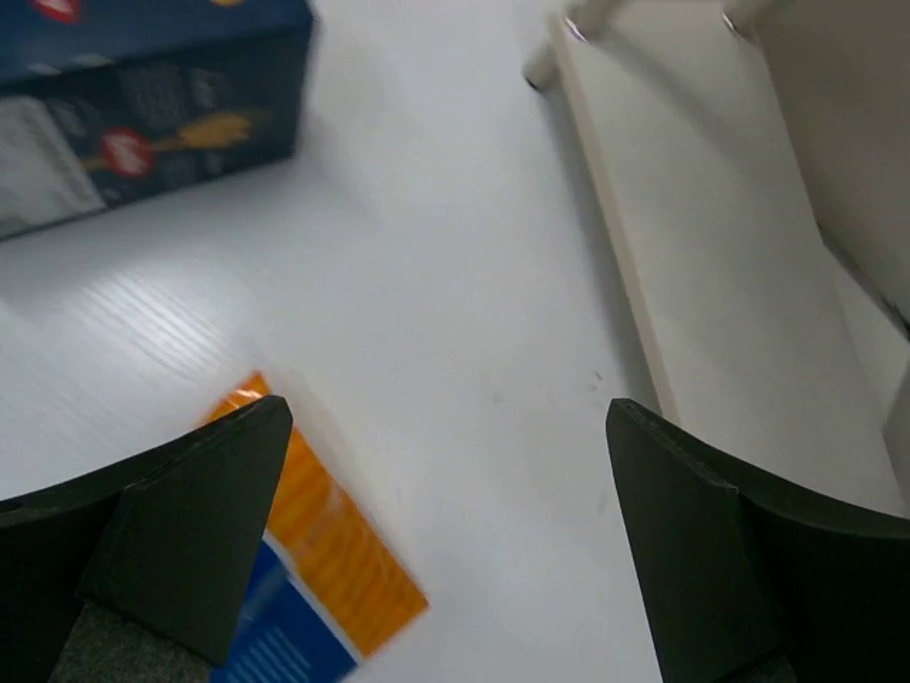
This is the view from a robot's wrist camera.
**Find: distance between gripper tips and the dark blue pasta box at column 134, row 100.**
21.0 cm

